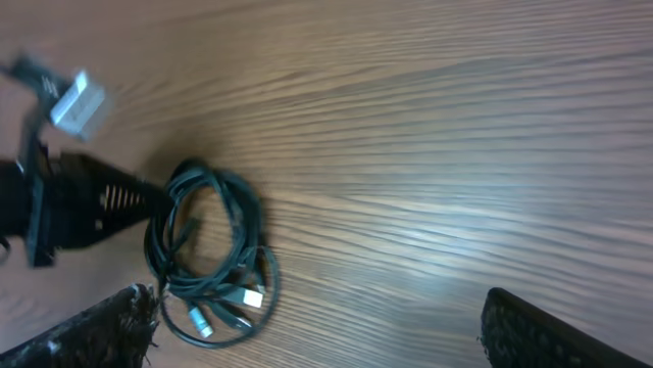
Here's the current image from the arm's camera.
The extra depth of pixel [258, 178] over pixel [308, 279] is 1.6 inches.
